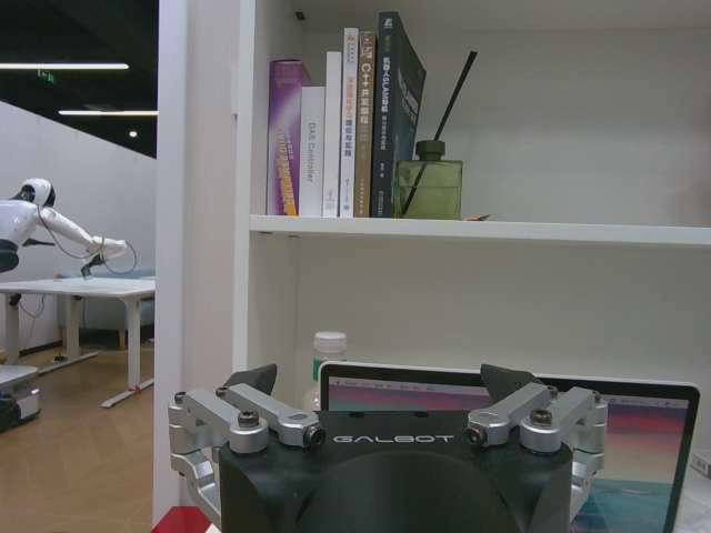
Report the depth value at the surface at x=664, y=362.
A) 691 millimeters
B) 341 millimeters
A)
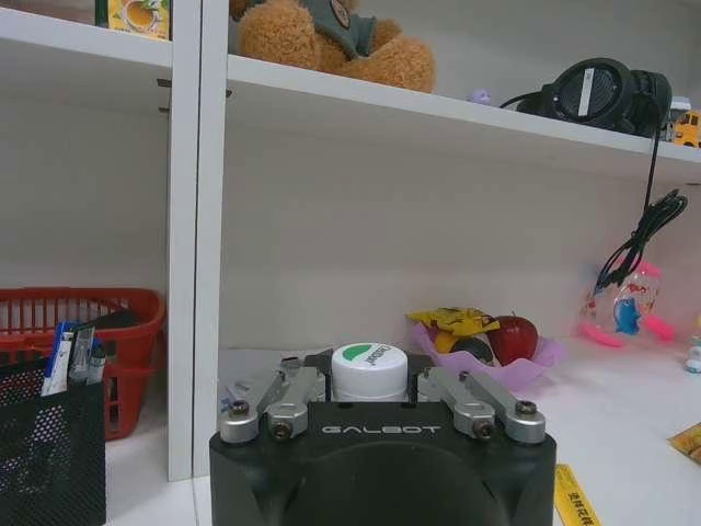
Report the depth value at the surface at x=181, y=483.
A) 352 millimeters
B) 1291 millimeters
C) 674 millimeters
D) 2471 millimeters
A)
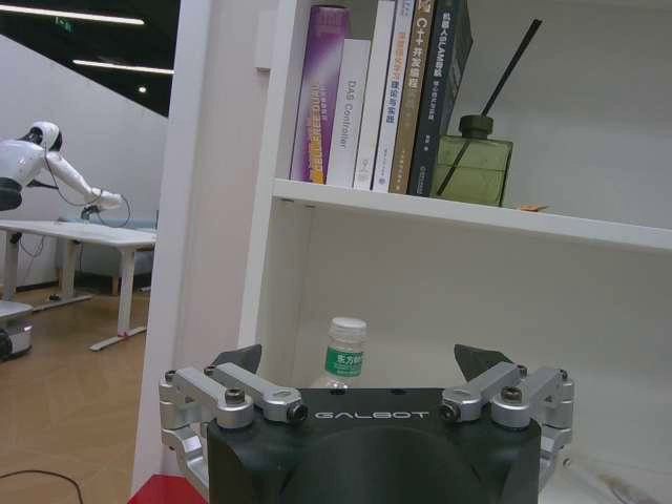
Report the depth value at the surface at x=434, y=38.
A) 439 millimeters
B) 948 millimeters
A)
